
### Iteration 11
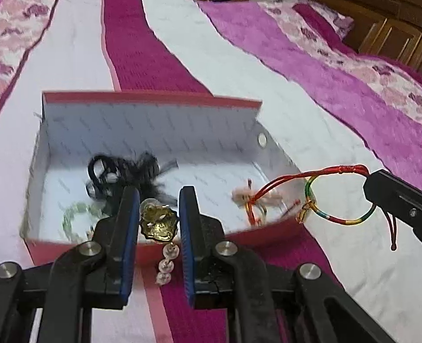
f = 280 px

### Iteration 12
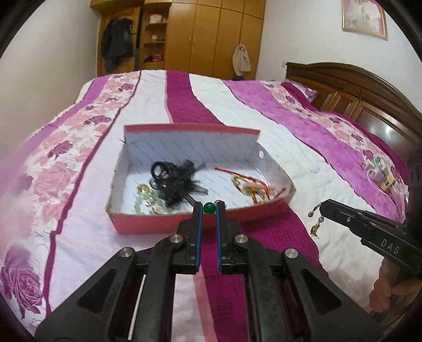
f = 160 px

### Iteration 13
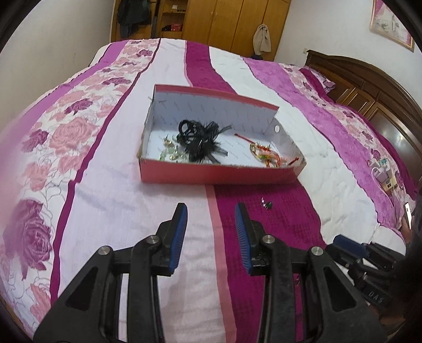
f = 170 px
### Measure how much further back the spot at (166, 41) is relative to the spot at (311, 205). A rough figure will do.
26 inches

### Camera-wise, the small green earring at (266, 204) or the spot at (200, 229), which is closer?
The spot at (200, 229)

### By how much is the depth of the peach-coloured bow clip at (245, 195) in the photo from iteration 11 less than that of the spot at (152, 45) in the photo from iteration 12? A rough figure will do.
71 inches

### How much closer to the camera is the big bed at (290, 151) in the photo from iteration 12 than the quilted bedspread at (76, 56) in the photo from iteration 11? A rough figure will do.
4 inches

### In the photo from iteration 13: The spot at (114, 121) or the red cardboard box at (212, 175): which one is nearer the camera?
The red cardboard box at (212, 175)

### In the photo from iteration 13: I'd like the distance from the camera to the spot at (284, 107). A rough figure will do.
23 inches

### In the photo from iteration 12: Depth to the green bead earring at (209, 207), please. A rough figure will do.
5 inches

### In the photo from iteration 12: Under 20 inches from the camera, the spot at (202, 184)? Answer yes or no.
Yes

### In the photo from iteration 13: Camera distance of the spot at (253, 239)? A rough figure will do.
3 inches

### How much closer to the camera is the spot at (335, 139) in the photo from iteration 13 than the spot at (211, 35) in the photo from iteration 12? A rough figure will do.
56 inches

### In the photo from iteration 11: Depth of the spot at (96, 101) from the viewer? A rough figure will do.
11 inches

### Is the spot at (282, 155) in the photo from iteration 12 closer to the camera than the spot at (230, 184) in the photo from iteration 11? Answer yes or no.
No

